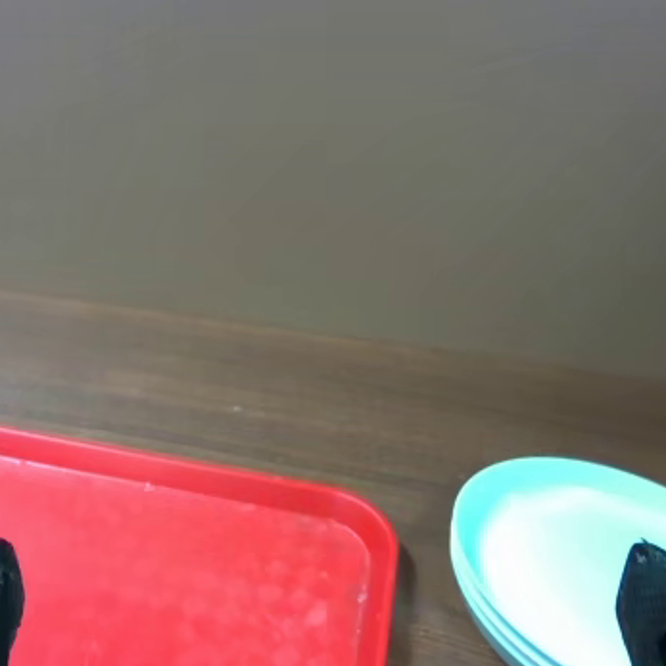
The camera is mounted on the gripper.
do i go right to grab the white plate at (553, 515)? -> yep
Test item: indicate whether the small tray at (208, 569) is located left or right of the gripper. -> left
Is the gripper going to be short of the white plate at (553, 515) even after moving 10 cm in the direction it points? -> yep
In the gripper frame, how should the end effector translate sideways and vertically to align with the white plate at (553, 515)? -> right 14.4 cm and down 18.7 cm
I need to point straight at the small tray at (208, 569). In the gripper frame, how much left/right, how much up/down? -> left 6.3 cm and down 18.2 cm
